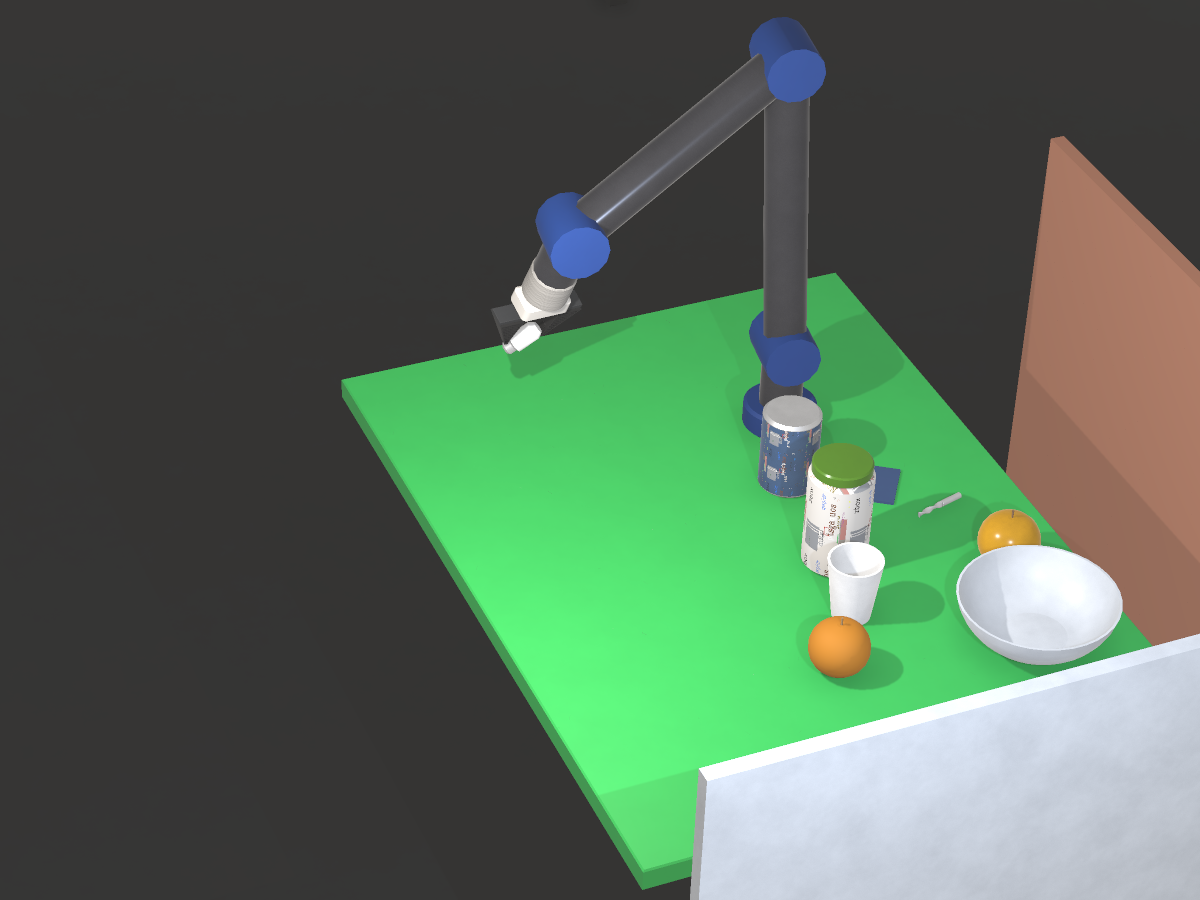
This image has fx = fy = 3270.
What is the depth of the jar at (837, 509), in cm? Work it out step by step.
Actual span ≈ 7.8 cm
Opposite edges: (805, 507), (871, 513)
Apparent span = √((871 - 805)² + (513 - 507)²) = 66 px
Depth = focal length · actual span / apparent span = 3270 · 7.8 / 66 = 386.5 cm
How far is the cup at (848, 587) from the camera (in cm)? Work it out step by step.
Actual span ≈ 9.0 cm
Opposite edges: (841, 615), (860, 543)
Apparent span = √((860 - 841)² + (615 - 543)²) = 74 px
Depth = focal length · actual span / apparent span = 3270 · 9.0 / 74 = 397.7 cm
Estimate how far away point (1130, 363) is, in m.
4.437
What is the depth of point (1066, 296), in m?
4.565
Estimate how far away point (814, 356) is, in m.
4.096
